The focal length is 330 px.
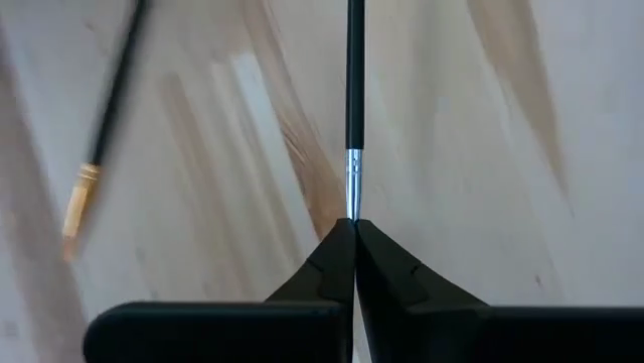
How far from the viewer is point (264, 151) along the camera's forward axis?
4.95 inches

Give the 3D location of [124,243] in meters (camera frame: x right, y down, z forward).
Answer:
(-0.073, 0.022, 0.118)

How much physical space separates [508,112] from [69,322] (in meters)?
0.187

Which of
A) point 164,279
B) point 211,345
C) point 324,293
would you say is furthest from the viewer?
point 164,279

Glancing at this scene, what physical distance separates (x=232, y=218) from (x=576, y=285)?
0.459 ft

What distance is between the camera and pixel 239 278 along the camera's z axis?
0.121 metres

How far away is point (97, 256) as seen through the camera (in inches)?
4.61

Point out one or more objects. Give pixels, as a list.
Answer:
- paintbrush (354, 91)

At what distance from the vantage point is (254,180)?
0.124m

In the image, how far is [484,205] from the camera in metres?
0.131

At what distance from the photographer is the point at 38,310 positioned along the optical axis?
114 millimetres

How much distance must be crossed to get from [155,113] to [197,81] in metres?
0.020

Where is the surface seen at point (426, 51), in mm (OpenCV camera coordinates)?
(42, -55, 135)

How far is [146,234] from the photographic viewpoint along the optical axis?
0.119 metres

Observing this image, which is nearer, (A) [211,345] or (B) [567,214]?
(A) [211,345]

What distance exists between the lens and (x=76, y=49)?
12.3cm

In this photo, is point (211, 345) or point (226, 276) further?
point (226, 276)
